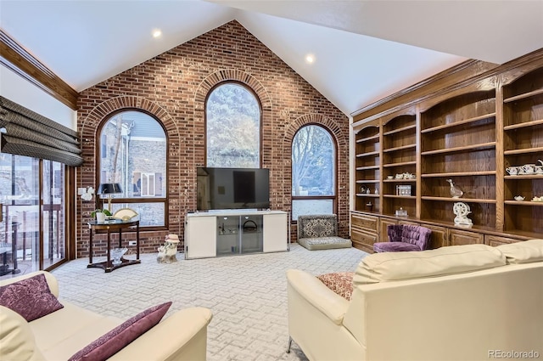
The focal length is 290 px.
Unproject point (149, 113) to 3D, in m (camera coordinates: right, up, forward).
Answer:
(-2.29, 1.26, 5.51)

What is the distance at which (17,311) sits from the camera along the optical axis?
176cm

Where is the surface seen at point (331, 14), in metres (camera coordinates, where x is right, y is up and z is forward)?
(0.48, 1.33, 2.35)

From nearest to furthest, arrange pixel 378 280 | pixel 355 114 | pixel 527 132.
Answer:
1. pixel 378 280
2. pixel 527 132
3. pixel 355 114

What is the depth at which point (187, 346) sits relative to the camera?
4.09 feet

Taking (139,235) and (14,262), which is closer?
(14,262)

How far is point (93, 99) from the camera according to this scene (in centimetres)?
520

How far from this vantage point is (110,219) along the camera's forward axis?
4590 millimetres

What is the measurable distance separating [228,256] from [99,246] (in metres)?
2.30

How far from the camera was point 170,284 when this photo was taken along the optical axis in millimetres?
3721

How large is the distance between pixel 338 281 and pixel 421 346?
72 cm

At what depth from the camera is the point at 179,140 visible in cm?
561

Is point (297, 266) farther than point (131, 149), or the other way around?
point (131, 149)

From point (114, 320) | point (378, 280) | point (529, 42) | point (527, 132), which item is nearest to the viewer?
point (378, 280)

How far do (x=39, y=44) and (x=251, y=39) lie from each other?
12.3 feet

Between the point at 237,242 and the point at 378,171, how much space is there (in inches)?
126

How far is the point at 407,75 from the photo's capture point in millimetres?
4672

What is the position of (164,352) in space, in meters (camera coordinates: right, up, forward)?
(-0.41, -0.65, 1.11)

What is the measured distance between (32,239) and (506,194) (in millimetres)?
6042

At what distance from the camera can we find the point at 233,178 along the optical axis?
18.5 ft

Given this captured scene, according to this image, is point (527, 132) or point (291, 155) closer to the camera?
point (527, 132)

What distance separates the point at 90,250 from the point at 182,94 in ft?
10.4

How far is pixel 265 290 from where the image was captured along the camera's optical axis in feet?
11.5
